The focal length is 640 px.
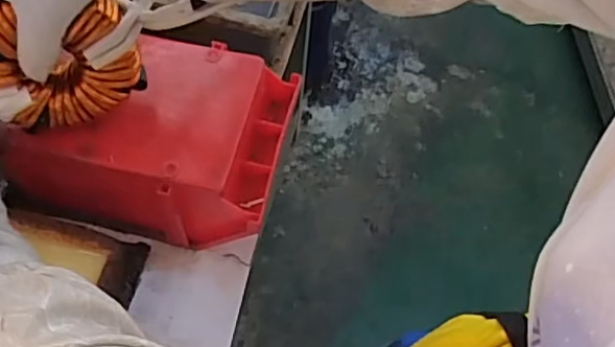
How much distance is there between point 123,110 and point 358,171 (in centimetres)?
107.8

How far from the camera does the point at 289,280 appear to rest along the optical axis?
55.54 inches

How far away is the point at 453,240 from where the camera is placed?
1.485 metres

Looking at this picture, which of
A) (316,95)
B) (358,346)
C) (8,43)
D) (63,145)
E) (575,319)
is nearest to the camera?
(575,319)

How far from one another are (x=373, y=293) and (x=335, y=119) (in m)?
0.469

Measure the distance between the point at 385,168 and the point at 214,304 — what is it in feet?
3.453

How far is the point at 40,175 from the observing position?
52.8 centimetres

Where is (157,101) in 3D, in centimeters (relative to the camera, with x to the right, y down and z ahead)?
(-12.4, -5.9, 52.4)

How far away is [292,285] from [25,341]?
109.3cm

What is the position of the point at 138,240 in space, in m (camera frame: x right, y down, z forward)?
(-0.156, 0.062, 0.583)

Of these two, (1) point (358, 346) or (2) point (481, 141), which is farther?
(2) point (481, 141)

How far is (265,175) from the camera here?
1.754ft

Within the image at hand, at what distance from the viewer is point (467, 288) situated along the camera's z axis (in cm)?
142.1

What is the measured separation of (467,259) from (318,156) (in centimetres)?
42.8

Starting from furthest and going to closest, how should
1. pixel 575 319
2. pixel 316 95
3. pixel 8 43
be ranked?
pixel 316 95, pixel 8 43, pixel 575 319

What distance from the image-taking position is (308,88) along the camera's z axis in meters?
1.692

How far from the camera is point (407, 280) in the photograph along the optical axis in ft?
4.703

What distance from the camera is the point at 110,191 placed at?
1.777 feet

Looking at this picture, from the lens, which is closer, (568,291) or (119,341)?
(568,291)

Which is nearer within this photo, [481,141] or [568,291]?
[568,291]

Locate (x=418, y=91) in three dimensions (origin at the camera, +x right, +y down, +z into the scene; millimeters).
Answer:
(292, -216, 1697)

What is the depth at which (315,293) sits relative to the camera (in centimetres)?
140.2

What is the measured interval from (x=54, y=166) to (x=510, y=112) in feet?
4.511
